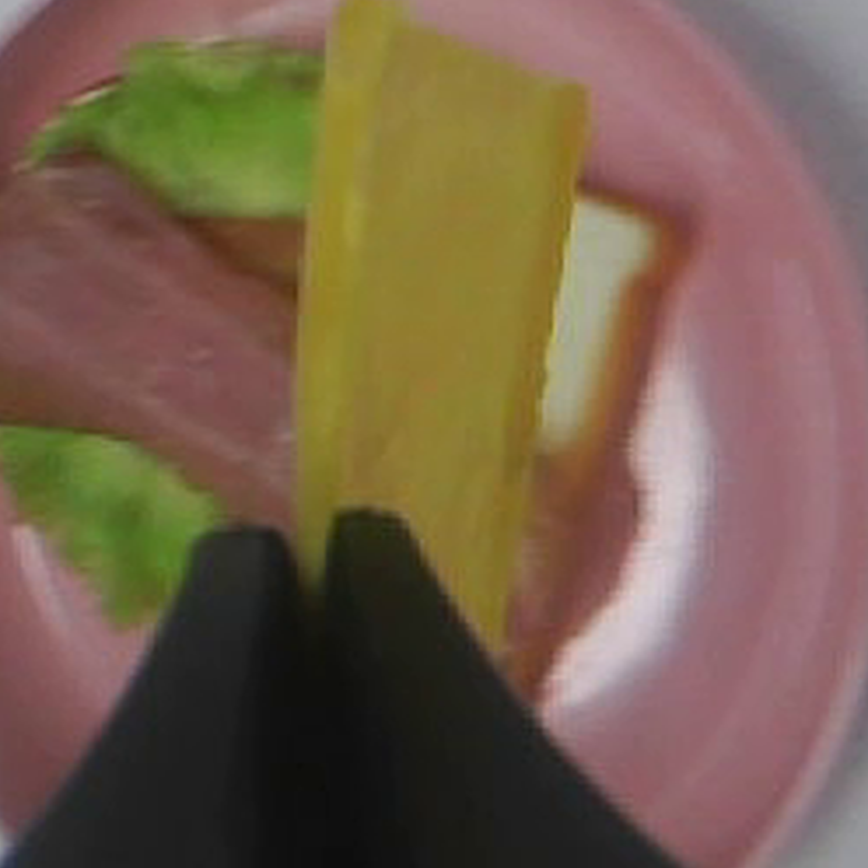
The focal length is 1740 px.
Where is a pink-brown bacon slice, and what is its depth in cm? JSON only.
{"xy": [64, 309], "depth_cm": 34.2}
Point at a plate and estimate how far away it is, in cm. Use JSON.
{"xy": [701, 694], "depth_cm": 30.9}
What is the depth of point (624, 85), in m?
0.322
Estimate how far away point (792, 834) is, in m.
0.308
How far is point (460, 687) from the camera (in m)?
0.093
